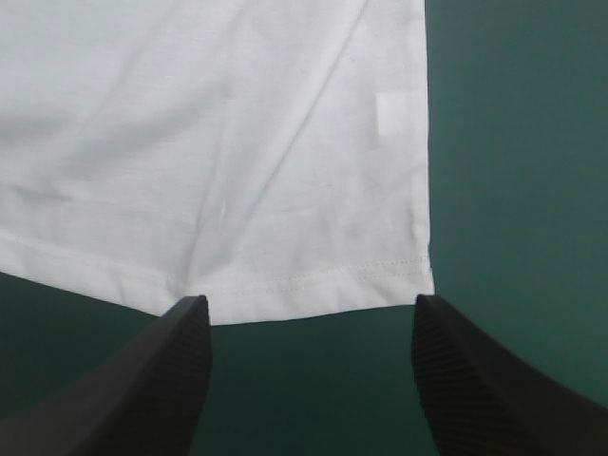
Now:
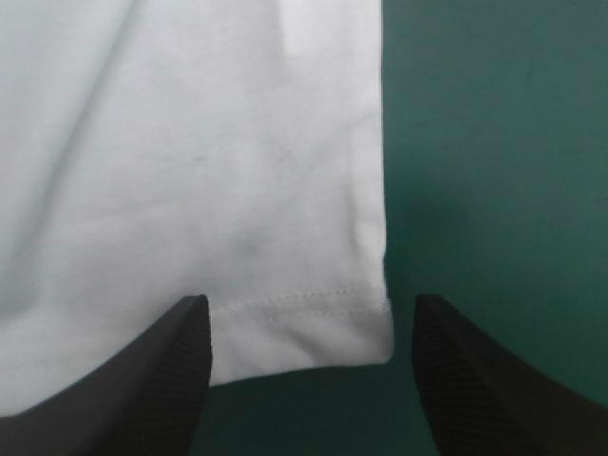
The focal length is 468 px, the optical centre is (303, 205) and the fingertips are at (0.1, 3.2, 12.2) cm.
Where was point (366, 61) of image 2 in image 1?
[420, 139]
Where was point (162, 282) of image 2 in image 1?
[303, 251]
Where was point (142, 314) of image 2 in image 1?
[290, 270]
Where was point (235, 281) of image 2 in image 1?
[344, 253]
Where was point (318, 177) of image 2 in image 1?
[392, 198]
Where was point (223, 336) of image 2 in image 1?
[335, 286]
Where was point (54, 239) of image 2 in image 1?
[251, 224]
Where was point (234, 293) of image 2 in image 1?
[343, 260]
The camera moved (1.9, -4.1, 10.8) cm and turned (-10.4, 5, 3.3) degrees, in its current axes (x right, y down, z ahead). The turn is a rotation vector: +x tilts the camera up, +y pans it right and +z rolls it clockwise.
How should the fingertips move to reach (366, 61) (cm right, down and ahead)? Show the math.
Match in image 1: (420, 139)
Lens distortion: small
Without the rotation = (420, 139) rotated by (10.4, -5, -3.3) degrees = (375, 45)
Parallax in y = 45 - 61 = -16 px
Pixels from centre = 45 - 205 = -160 px
Depth = (focal length * move down - pixels from centre * move ahead) / parallax = (468 * (-4.1) - (-160) * 10.8) / (-16) = (-1918.8 - (-1728)) / (-16) = -190.8 / (-16) = 11.9 cm
Right of the camera = (x - centre x) * depth / focal length = (366 - 303) * 11.9 / 468 = 1.6 cm
Down from the camera = (y - centre y) * depth / focal length = (61 - 205) * 11.9 / 468 = -3.7 cm
Offset = (right, down, depth) - fingertips = (1.6, -3.7, 11.9) - (0.1, 3.2, 12.2) = (1.5, -6.9, -0.3) cm
Would closing now pinch that exact spot? no
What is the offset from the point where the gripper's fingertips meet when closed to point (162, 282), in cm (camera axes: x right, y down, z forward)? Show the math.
Match in image 1: (303, 251)
Lens distortion: small
Without the rotation = (303, 251) rotated by (10.4, -5, -3.3) degrees = (262, 167)
Parallax in y = 167 - 282 = -115 px
Pixels from centre = 167 - 205 = -38 px
Depth = (focal length * move down - pixels from centre * move ahead) / parallax = (468 * (-4.1) - (-38) * 10.8) / (-115) = (-1918.8 - (-410.4)) / (-115) = -1508.4 / (-115) = 13.1 cm
Right of the camera = (x - centre x) * depth / focal length = (162 - 303) * 13.1 / 468 = -3.9 cm
Down from the camera = (y - centre y) * depth / focal length = (282 - 205) * 13.1 / 468 = 2.2 cm
Offset = (right, down, depth) - fingertips = (-3.9, 2.2, 13.1) - (0.1, 3.2, 12.2) = (-4.0, -1.0, 0.9) cm
Would closing now pinch that exact spot? maybe
